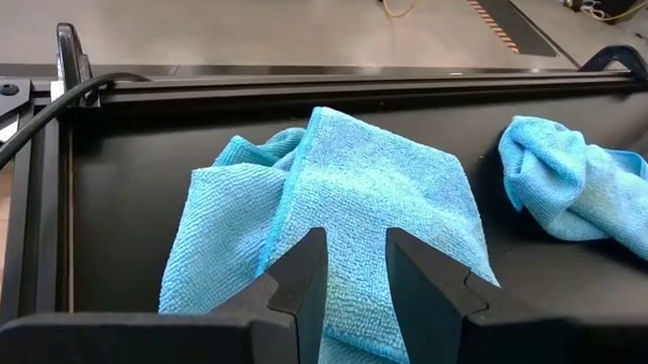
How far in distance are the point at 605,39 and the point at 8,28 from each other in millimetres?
4254

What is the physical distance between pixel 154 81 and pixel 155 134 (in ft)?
0.137

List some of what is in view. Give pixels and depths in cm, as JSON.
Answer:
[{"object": "turquoise cloth", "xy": [355, 200], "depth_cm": 17.7}]

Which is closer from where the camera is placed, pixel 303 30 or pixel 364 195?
pixel 364 195

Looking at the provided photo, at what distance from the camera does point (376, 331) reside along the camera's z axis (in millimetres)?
141

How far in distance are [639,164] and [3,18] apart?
205.9cm

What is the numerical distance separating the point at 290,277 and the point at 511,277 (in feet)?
0.771

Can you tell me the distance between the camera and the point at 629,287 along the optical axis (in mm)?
274

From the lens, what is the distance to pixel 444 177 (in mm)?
230

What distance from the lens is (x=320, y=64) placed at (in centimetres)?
178.2

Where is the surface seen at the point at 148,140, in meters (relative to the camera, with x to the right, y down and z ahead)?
(-0.121, -0.028, 0.238)

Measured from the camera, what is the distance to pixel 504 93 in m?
0.400

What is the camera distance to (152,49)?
5.035ft

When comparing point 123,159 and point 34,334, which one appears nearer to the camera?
point 34,334

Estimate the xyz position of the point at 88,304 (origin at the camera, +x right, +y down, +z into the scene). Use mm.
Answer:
(-116, 60, 171)

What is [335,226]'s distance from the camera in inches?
6.49

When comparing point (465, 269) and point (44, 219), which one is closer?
point (465, 269)

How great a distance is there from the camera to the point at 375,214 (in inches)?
6.96
